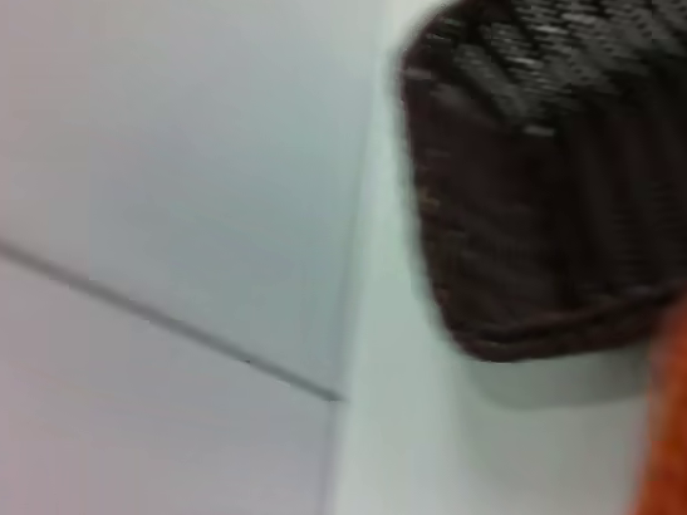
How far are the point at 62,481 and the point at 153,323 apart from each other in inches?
3.89

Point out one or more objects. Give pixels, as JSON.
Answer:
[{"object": "brown basket", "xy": [555, 158]}]

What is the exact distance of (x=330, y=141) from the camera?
0.58 m

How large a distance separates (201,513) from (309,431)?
0.316ft

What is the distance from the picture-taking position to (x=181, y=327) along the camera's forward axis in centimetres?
44.0

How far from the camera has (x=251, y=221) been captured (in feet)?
1.65

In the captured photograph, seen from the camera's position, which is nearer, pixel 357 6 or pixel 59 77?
pixel 59 77

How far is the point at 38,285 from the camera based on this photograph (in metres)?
0.38

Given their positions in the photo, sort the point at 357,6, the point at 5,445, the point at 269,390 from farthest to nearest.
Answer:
the point at 357,6 → the point at 269,390 → the point at 5,445

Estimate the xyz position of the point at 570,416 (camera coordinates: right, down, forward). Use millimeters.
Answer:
(120, 84, 409)

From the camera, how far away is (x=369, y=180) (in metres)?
0.60

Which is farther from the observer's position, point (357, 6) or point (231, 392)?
point (357, 6)

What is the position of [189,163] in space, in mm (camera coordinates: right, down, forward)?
(-96, -58, 475)

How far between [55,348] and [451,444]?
0.23 metres

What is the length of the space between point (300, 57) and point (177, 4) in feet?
0.37

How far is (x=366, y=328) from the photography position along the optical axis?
53.1cm

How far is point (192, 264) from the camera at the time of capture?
1.507 feet

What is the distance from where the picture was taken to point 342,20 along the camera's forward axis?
0.63 meters
